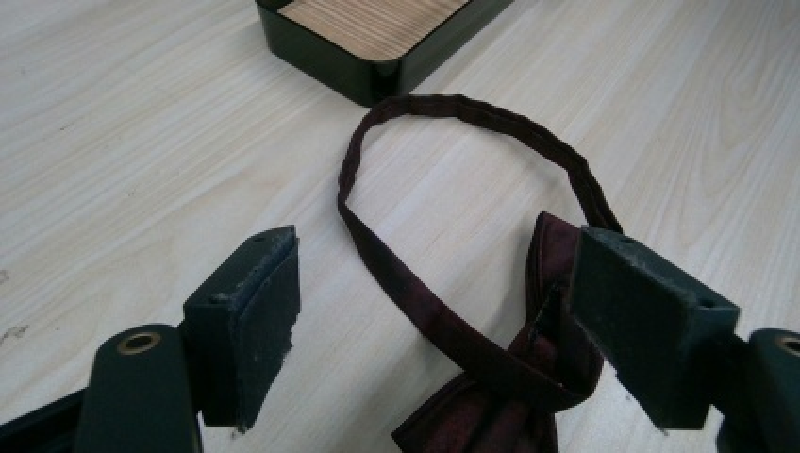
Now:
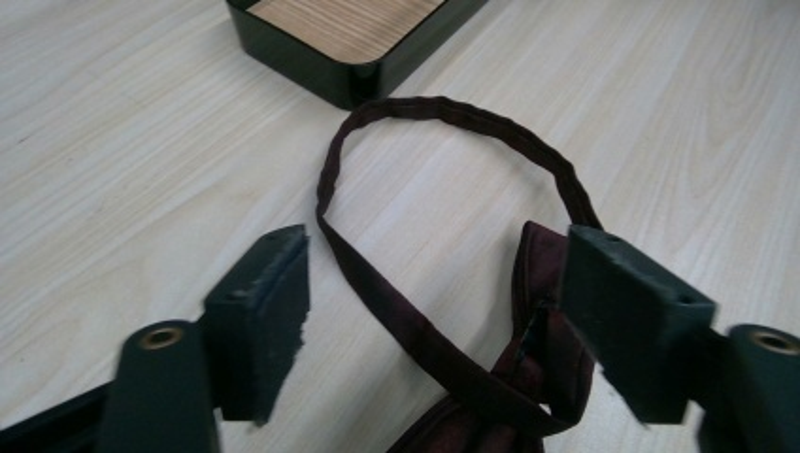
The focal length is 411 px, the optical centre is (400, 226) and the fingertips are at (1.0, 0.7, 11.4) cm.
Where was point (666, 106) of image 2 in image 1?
[679, 110]
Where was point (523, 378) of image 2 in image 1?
[537, 355]
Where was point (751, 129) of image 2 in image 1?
[764, 133]
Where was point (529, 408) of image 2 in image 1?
[543, 382]
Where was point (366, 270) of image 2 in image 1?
[385, 255]
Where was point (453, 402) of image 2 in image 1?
[468, 379]
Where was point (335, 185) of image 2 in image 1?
[356, 176]
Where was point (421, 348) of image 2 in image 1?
[437, 329]
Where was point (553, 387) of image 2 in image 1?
[567, 364]
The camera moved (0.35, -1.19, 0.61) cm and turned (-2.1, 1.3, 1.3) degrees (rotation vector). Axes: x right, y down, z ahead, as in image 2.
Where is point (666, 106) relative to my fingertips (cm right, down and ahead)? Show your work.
Match in image 1: (679, 110)
Lens distortion: small
Corrected for the turn = (679, 110) rotated by (2.1, -1.3, -1.3) degrees = (666, 89)
Shift in y = 89 − 106 = -17 px
Pixels from centre = 89 − 226 = -137 px
Depth = (focal length × move down − pixels from centre × move ahead) / shift = (411 × (-1.19) − (-137) × 0.61) / (-17) = (-489.09 − (-83.57)) / (-17) = -405.52 / (-17) = 23.9 cm
Right of the camera ≈ 15.7 cm
Down from the camera ≈ -7.0 cm
From the fingertips = (right, down, depth) − fingertips = (15.7, -7.0, 23.9) − (1.0, 0.7, 11.4) = (14.7, -7.7, 12.5) cm
Between the fingers? no
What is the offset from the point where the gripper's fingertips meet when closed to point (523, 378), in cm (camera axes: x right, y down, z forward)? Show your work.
Match in image 1: (537, 355)
Lens distortion: small
Corrected for the turn = (537, 355) rotated by (2.1, -1.3, -1.3) degrees = (528, 335)
Shift in y = 335 − 378 = -43 px
Pixels from centre = 335 − 226 = 109 px
Depth = (focal length × move down − pixels from centre × move ahead) / shift = (411 × (-1.19) − 109 × 0.61) / (-43) = (-489.09 − 66.49) / (-43) = -555.58 / (-43) = 12.9 cm
Right of the camera = (x − centre x) × depth / focal length = (523 − 400) × 12.9 / 411 = 3.9 cm
Down from the camera = (y − centre y) × depth / focal length = (378 − 226) × 12.9 / 411 = 4.8 cm
From the fingertips = (right, down, depth) − fingertips = (3.9, 4.8, 12.9) − (1.0, 0.7, 11.4) = (2.9, 4.1, 1.5) cm
Between the fingers? no
